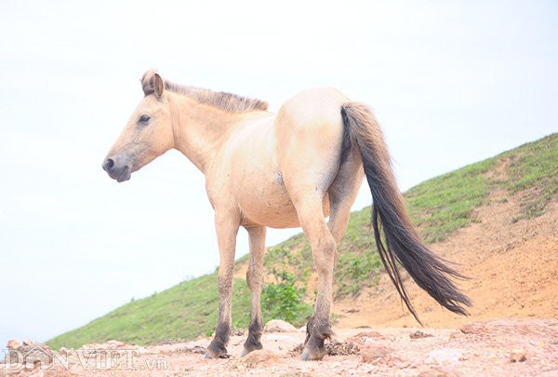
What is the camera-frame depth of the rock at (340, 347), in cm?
591.4
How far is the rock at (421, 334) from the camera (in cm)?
766.6
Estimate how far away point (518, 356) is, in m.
4.55
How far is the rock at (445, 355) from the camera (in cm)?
480.5
